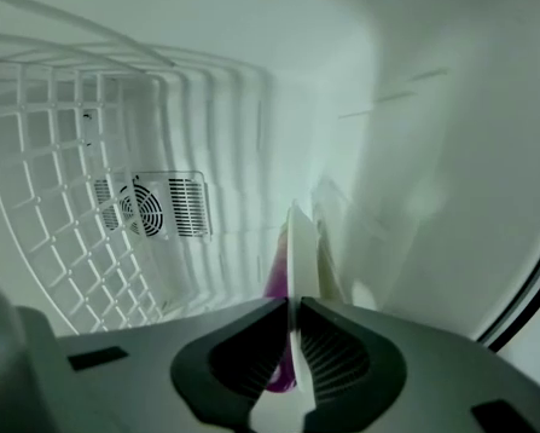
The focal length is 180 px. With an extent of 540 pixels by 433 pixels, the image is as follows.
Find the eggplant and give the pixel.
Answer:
(274,284)

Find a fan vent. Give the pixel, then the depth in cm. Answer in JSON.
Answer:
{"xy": [151, 207], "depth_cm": 23.8}

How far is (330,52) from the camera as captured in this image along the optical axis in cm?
10.9

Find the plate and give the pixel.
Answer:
(300,250)

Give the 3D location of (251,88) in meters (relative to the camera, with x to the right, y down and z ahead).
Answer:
(-0.023, -0.140, 0.178)

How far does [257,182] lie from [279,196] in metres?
0.03

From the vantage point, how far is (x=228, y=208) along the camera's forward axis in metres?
0.25

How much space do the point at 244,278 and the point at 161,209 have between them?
16.7 centimetres

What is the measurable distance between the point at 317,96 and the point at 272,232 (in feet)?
0.60

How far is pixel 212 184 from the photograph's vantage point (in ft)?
0.77

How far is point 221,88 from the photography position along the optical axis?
179 millimetres

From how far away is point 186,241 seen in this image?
273 millimetres

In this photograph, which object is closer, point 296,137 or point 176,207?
point 296,137

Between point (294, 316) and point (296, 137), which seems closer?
point (294, 316)

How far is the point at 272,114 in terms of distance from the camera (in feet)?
0.62

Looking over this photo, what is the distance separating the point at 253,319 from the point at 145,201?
9.20 inches

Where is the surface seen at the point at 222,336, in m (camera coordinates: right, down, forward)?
(-0.020, 0.049, 0.067)

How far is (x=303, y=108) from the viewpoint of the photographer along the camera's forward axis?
18.4 centimetres

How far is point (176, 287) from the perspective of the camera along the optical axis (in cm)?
31.3

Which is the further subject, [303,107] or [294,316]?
[303,107]
